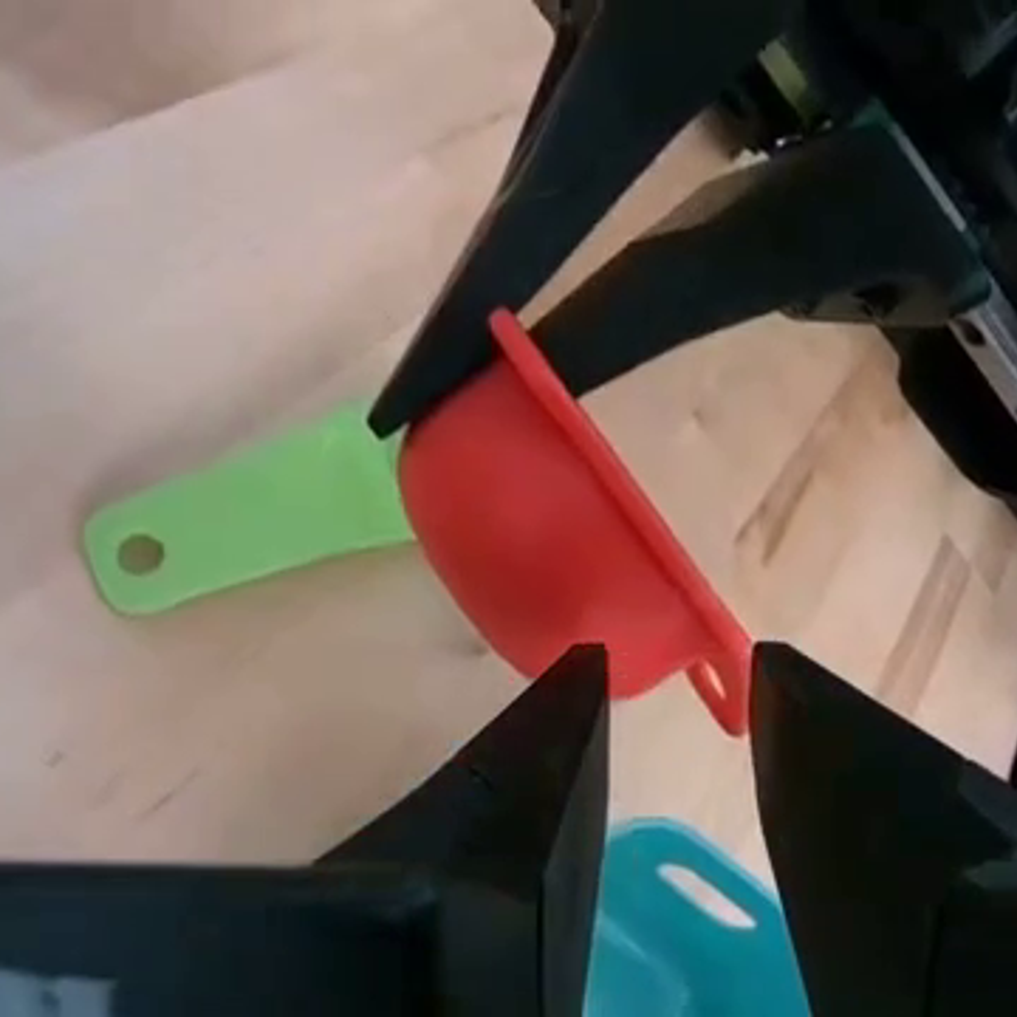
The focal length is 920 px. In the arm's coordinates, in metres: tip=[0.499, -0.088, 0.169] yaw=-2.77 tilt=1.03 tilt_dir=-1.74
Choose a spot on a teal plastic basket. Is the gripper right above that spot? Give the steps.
Teal plastic basket: pixel (679, 964)
Where the gripper would land: (203, 831)
Offset right in the picture ~ 0.142 m
Offset up in the picture ~ -0.027 m
Picture right, in the arm's axes = (cos(yaw), sin(yaw)) = (cos(-2.77), sin(-2.77)) = (-0.932, -0.363)
Picture up, in the arm's axes = (-sin(yaw), cos(yaw)) = (0.363, -0.932)
Move = offset right * picture right + offset up * picture up = 0.142 * (-0.932, -0.363) + (-0.027) * (0.363, -0.932) = (-0.142, -0.026) m
Target = tip + move = (0.499, -0.088) + (-0.142, -0.026) = (0.357, -0.114) m
Distance to move = sqrt((-0.142)**2 + (-0.026)**2) = 0.144 m
Lined up (within 0.02 m)? 0.144 >= 0.02, so no
